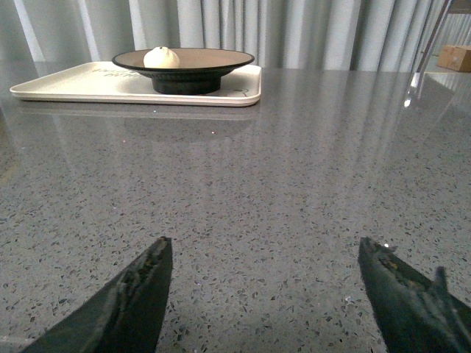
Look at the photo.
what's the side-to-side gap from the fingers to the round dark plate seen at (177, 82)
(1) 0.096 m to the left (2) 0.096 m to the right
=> (1)
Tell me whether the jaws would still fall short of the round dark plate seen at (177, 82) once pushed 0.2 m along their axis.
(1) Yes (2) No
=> (1)
